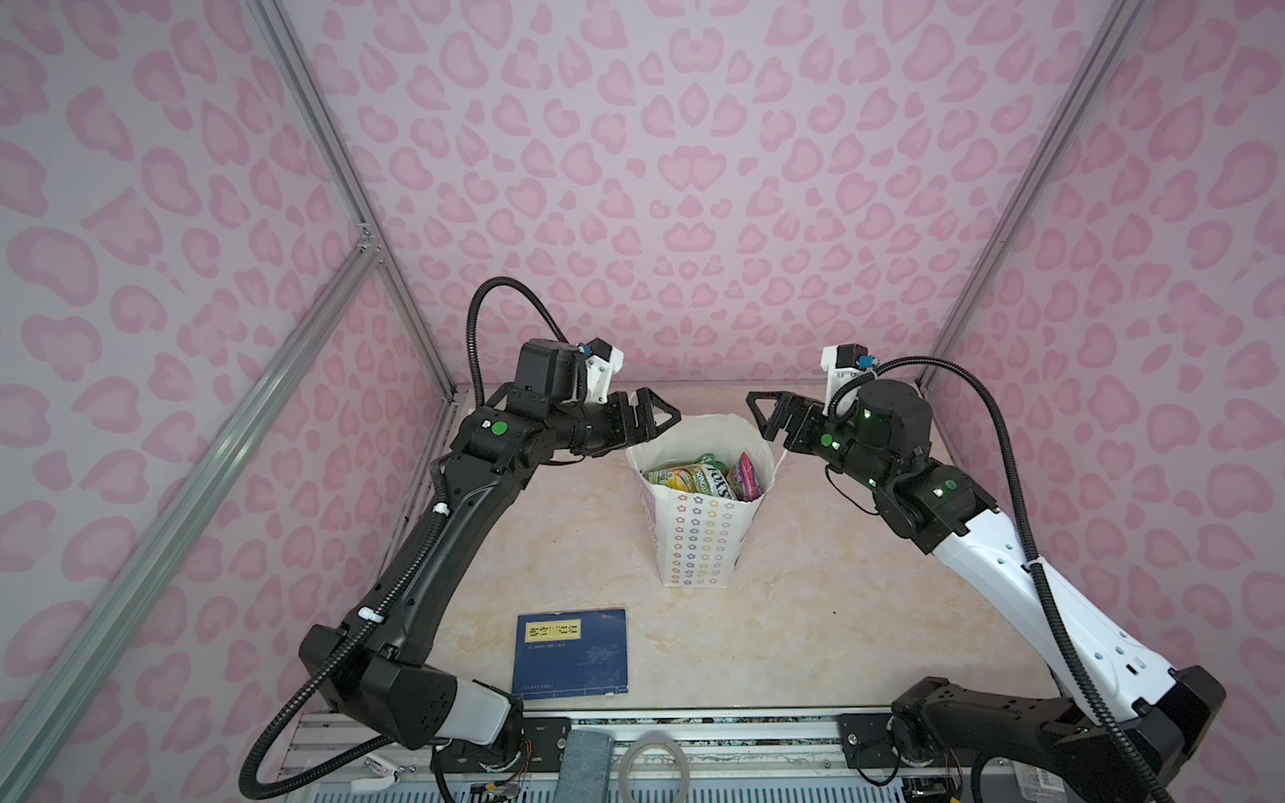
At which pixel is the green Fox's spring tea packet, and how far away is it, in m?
(711, 475), 0.842 m
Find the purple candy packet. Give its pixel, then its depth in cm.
(744, 484), 79.5 cm
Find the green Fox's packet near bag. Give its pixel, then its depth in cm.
(697, 476), 84.3 cm
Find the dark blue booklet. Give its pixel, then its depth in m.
(585, 650), 0.827 m
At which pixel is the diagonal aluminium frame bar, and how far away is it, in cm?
(278, 370), 70.2 cm
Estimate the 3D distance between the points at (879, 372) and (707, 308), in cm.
56.7
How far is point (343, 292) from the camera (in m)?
0.825
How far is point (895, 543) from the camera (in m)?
0.966
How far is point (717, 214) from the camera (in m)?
0.952
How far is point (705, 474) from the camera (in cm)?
84.5
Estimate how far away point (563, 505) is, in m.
1.027
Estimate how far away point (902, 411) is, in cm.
49.5
